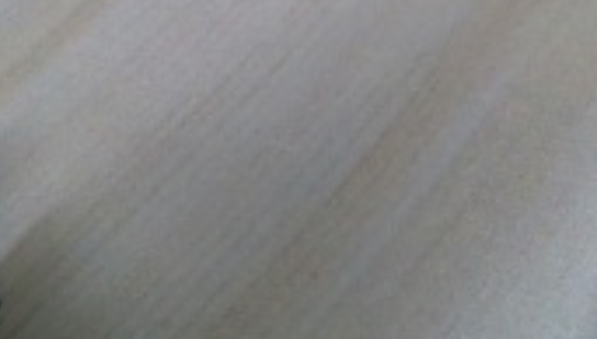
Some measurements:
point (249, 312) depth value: 0.100 meters
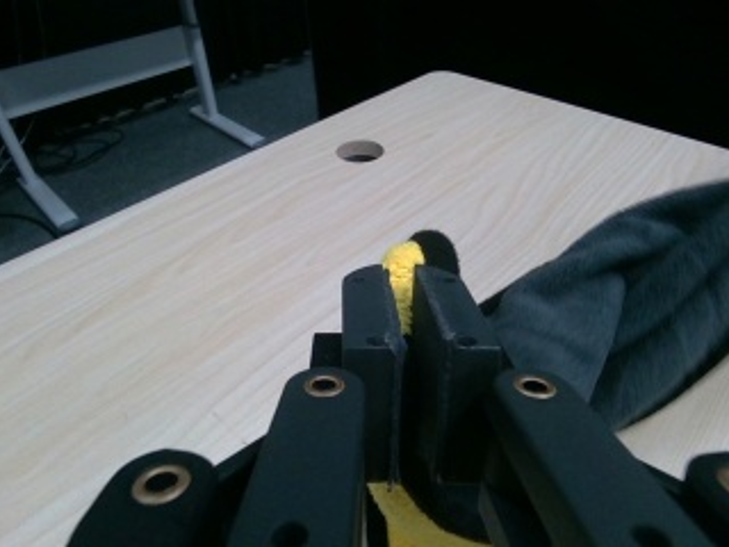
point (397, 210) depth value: 0.436 meters
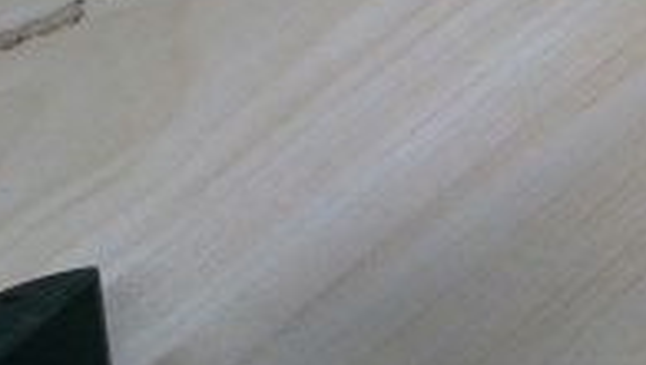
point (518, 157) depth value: 0.116 meters
